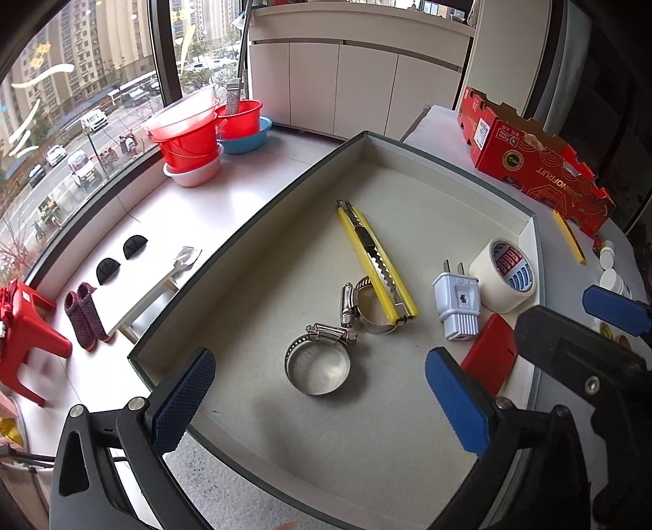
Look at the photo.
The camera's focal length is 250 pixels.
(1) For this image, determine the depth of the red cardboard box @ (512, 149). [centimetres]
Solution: 22.6 centimetres
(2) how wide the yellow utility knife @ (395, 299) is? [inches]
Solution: 0.7 inches
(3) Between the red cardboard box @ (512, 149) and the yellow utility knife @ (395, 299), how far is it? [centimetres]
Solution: 29.9 centimetres
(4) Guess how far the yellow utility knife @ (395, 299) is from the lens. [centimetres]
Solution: 13.0 centimetres
